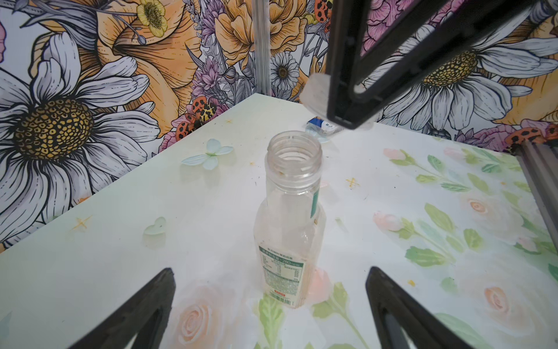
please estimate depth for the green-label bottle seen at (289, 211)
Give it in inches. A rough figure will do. 6
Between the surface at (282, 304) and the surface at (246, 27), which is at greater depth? surface at (246, 27)
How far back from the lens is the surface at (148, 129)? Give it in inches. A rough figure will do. 18
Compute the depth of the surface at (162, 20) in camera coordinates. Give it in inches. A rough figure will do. 16
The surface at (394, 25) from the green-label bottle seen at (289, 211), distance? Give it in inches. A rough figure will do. 5
